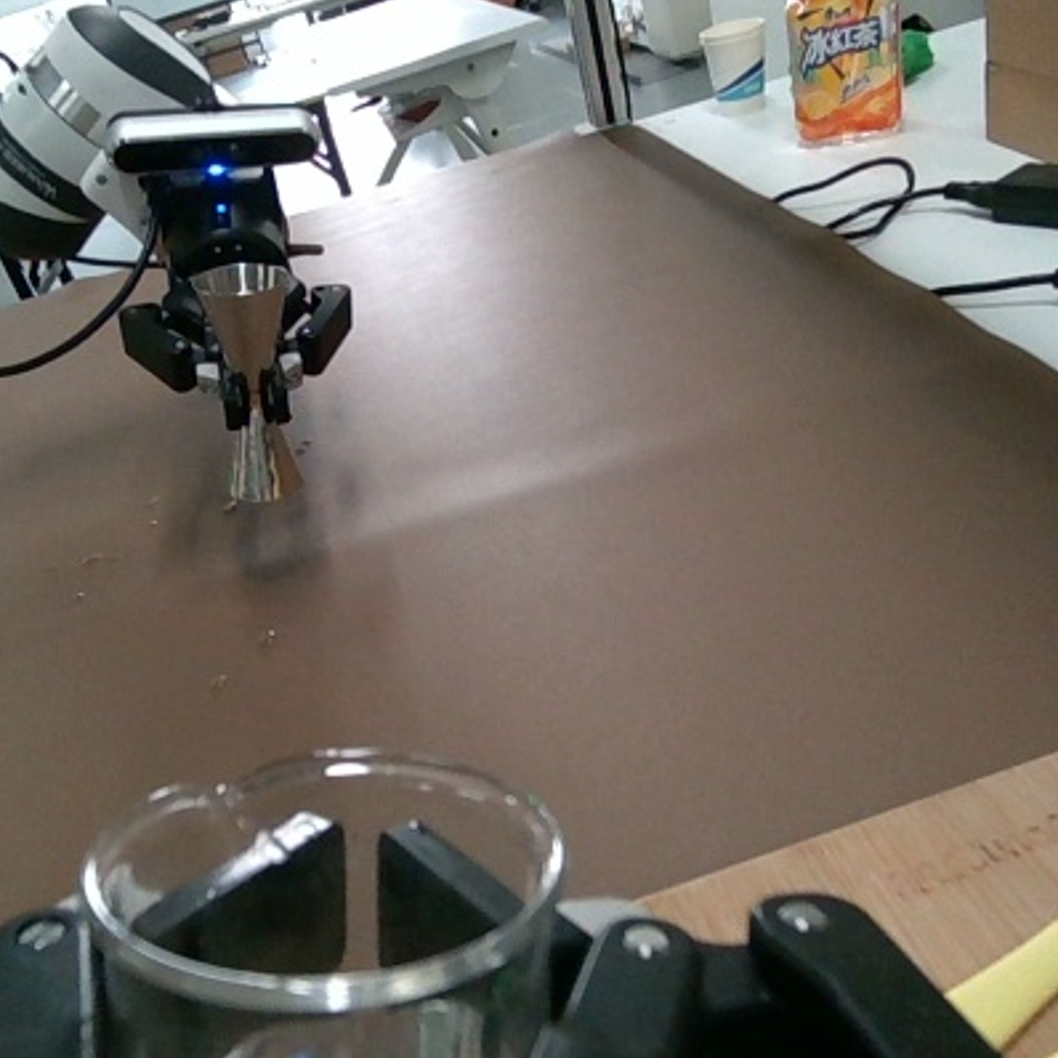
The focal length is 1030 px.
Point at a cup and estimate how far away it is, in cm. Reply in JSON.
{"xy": [322, 926], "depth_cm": 13.2}
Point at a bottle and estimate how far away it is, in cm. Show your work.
Pixel: (844, 3)
Edge pixels: (787, 27), (896, 20)
Size in the image = √((896 - 787)² + (27 - 20)²) = 109 px
Physical size ≈ 9.4 cm
Distance = focal length × physical size / size in the image = 1030 × 9.4 / 109 = 88.8 cm
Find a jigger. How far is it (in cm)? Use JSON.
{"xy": [240, 296], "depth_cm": 54.0}
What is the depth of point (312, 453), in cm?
69.3
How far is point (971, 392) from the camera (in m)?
0.551
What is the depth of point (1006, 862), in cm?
30.1
